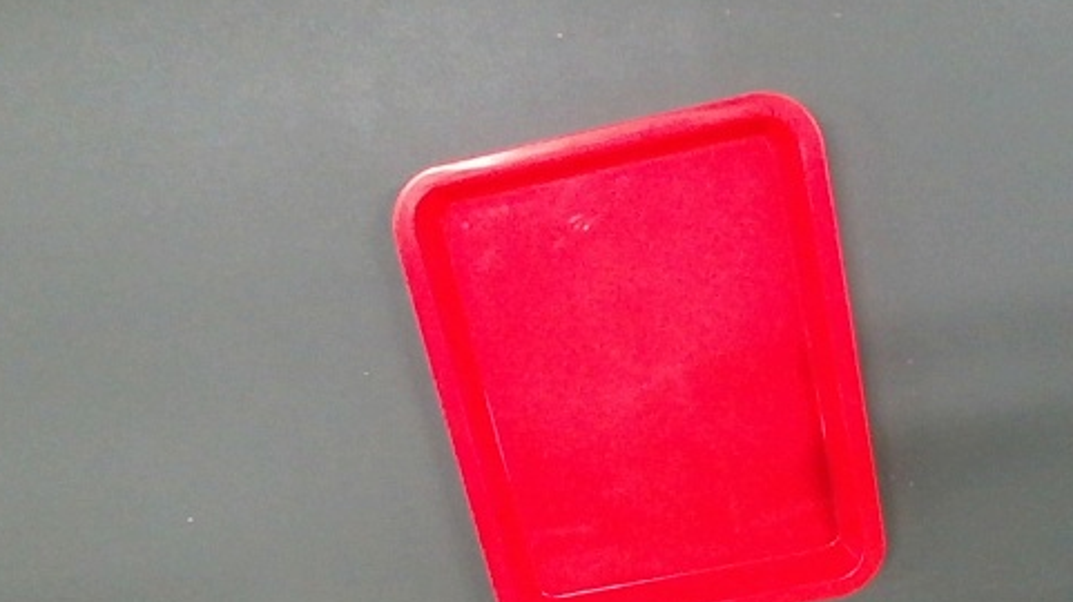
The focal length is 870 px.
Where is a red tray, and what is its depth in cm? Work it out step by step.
Pixel: (627, 288)
Edge pixels: (448, 422), (851, 332)
Size in pixels = √((851 − 448)² + (422 − 332)²) = 413 px
Physical size ≈ 26.5 cm
Distance from the camera = focal length × physical size ÷ size in pixels = 870 × 26.5 ÷ 413 = 55.8 cm
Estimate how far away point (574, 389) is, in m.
0.575
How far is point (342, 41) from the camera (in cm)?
52.5
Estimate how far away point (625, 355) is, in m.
0.569
